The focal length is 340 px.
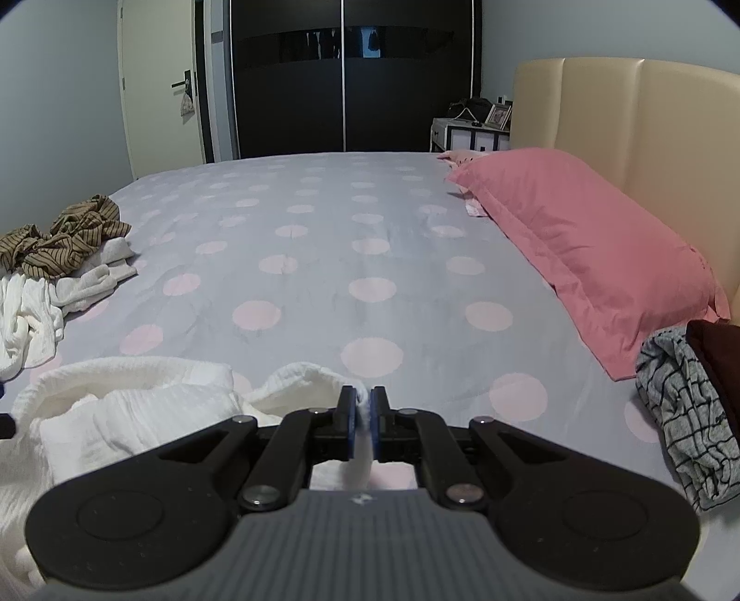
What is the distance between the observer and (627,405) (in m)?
0.313

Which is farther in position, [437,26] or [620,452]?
[437,26]

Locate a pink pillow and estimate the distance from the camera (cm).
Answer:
(587, 249), 49.3 cm

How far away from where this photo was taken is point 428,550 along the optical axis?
1.68 inches

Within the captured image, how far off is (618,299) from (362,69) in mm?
2207

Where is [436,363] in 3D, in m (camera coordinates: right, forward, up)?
(0.081, 0.389, -0.059)

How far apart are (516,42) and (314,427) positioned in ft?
6.839

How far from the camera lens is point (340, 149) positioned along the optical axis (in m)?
2.232

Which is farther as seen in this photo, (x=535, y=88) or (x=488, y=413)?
(x=535, y=88)

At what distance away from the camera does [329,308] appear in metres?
0.478

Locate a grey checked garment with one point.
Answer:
(684, 416)

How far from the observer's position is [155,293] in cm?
51.2

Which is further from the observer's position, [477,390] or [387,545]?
[477,390]

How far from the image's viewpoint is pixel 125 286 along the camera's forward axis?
52.8 cm

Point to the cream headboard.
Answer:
(648, 137)

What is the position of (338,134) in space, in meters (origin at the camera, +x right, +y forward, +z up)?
(-0.189, 2.170, 1.216)

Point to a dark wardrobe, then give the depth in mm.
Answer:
(342, 83), 1959 mm

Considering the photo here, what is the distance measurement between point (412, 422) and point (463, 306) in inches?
15.92

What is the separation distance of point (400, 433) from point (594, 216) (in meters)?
0.646

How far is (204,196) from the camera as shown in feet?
3.183

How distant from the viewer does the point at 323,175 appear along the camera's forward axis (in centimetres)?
108.9
